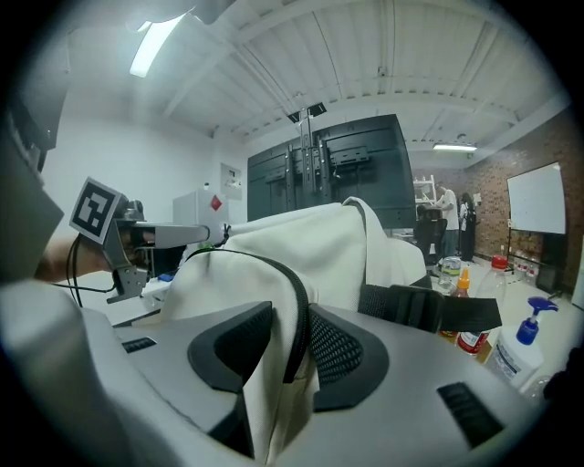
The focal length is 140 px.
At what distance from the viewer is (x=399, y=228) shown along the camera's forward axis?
1.928 feet

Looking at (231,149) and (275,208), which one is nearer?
(275,208)

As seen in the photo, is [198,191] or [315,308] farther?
[198,191]

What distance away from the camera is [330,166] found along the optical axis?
0.671 m

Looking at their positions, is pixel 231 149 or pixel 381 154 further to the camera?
pixel 231 149

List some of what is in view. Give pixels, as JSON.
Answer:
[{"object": "bag", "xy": [311, 246]}]

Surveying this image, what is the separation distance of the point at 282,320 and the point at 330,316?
4.1 centimetres

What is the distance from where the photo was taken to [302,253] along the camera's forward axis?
139 millimetres

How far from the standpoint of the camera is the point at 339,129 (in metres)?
0.733

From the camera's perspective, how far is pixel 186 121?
5.046 feet

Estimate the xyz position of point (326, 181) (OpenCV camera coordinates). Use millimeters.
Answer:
(174, -261, 664)

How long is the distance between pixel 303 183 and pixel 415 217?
640mm

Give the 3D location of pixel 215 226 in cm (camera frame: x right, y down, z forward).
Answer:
(-94.1, -8.2, 157.6)

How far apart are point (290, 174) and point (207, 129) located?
7.916 ft

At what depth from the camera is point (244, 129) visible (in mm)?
2203

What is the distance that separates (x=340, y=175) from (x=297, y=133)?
244.5 cm

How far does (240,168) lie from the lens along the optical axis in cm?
239.1

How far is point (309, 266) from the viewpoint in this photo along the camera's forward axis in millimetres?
134
